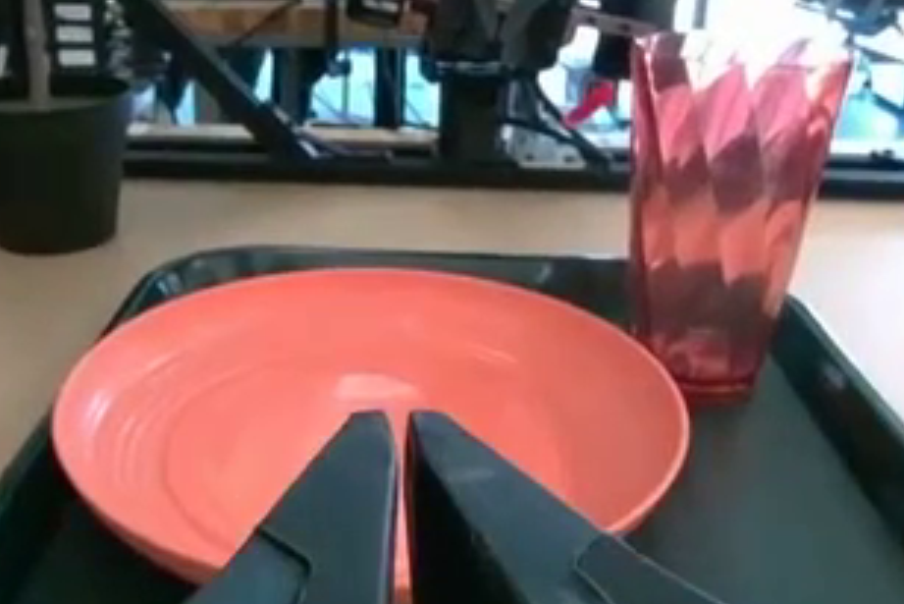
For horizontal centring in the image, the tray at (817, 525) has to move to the left.
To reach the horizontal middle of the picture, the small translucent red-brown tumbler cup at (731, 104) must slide left.
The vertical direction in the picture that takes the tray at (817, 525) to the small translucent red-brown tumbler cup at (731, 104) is up.
